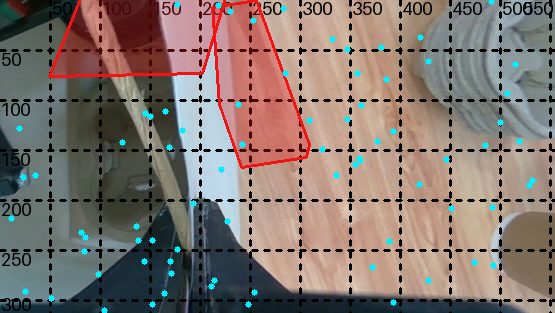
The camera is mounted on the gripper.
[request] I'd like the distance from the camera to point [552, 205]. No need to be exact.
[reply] about 54 centimetres
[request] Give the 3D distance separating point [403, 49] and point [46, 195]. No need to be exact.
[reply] about 31 centimetres
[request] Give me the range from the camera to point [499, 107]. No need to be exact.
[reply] about 38 centimetres
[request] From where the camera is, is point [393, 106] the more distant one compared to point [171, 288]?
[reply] yes
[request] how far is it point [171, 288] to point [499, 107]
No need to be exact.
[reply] about 34 centimetres
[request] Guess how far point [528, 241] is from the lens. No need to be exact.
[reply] about 48 centimetres
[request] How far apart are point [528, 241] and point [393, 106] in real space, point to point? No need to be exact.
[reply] about 16 centimetres
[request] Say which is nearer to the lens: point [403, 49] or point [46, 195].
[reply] point [46, 195]
